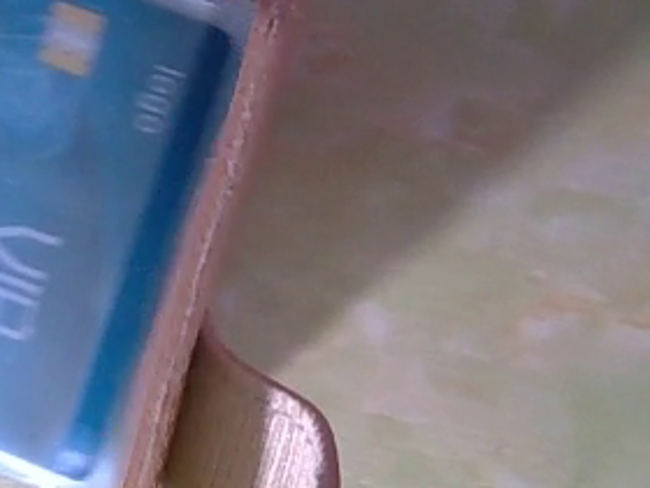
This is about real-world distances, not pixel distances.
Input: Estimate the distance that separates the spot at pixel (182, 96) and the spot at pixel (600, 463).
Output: 4.3 inches
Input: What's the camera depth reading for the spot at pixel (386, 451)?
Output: 7.1 inches
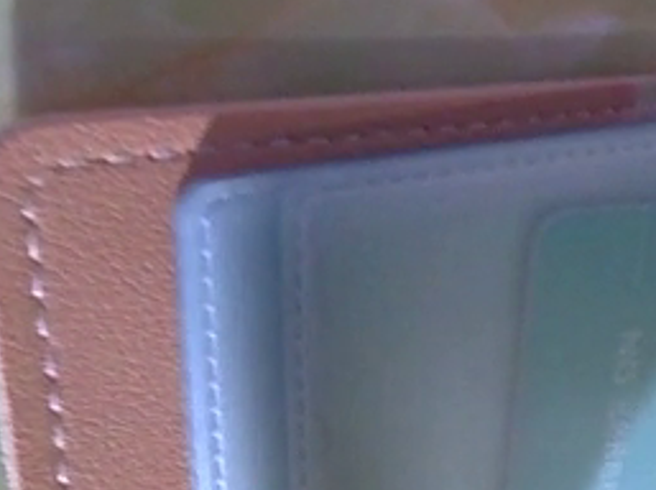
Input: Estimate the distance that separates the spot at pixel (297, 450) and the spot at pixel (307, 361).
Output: 0.3 inches
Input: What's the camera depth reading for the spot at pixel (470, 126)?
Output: 3.4 inches
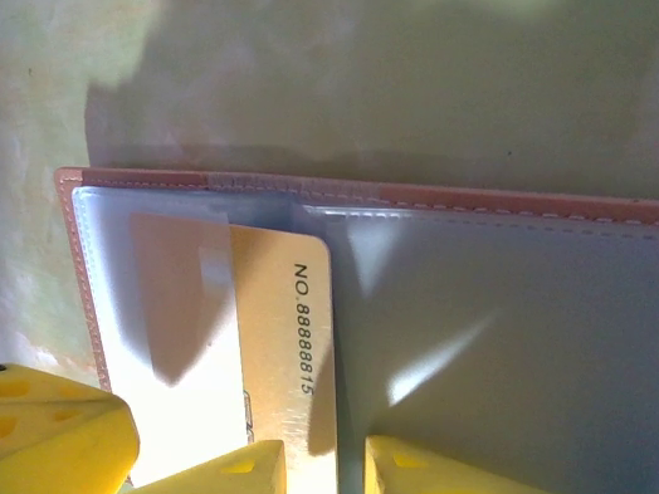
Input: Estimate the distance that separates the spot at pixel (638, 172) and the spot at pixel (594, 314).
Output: 0.8 inches
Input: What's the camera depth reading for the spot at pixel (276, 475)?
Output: 3.0 inches
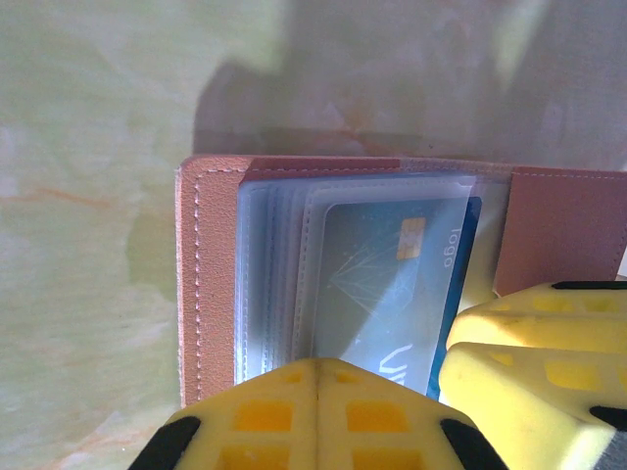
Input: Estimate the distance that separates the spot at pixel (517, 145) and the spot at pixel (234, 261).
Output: 4.3 inches
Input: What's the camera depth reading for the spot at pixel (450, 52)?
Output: 4.2 inches
